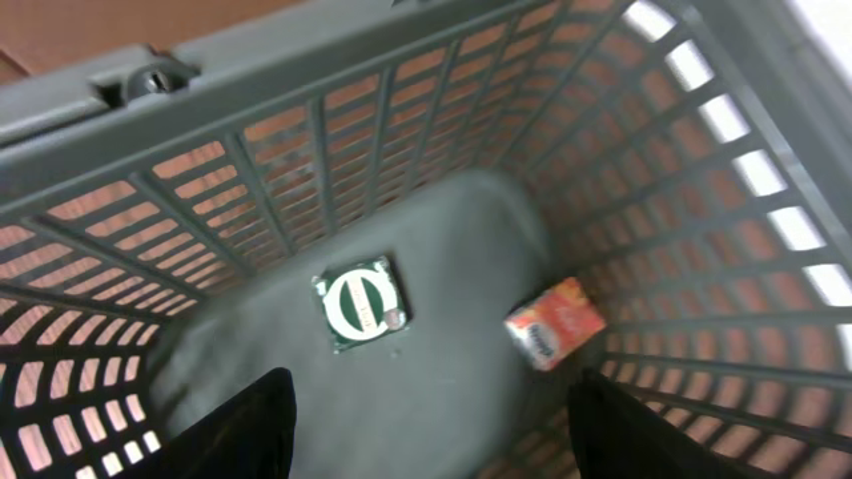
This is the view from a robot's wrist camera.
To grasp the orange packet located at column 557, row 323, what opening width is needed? Approx. 5.2 centimeters
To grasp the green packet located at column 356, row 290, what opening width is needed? Approx. 6.2 centimeters
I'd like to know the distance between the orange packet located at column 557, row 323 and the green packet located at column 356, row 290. Approx. 17.4 centimeters
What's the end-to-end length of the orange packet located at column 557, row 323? Approx. 7.4 centimeters
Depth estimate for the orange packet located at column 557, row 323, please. Approx. 37.2 centimeters
